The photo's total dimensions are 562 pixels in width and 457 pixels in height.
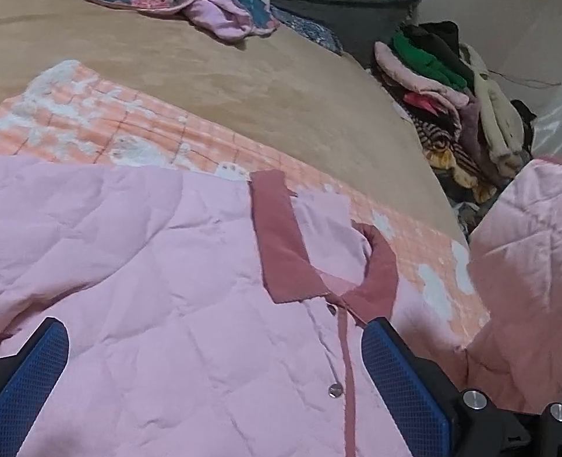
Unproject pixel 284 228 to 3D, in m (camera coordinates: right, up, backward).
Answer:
(0.004, 0.000, -0.391)

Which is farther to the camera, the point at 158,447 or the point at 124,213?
the point at 124,213

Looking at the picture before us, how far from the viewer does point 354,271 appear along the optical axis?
0.45 metres

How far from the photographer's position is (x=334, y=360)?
336 millimetres

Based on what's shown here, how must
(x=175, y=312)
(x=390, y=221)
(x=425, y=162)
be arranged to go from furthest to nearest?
(x=425, y=162), (x=390, y=221), (x=175, y=312)

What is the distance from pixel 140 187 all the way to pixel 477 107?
1712 mm

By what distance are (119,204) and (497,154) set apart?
1695 mm

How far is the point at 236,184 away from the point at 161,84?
27.5cm

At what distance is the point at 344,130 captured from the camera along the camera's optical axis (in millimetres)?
870

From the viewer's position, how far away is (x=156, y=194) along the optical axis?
328 millimetres

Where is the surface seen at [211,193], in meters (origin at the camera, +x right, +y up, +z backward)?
(-0.073, 0.037, -0.375)

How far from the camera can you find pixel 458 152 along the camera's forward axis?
1.61 meters

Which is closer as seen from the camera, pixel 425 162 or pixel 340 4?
pixel 425 162

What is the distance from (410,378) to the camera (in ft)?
0.28

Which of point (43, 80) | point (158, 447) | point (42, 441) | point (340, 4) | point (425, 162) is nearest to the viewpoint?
point (42, 441)

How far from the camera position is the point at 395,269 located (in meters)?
0.48

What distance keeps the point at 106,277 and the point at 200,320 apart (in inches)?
3.26

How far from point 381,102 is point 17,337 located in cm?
143.8

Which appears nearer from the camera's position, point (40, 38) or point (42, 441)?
point (42, 441)

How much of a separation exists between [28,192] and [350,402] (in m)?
0.34

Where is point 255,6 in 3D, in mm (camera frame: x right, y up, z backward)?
(-56, 766, -1070)

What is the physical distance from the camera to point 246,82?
72.9 centimetres

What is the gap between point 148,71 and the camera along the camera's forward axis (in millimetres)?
552
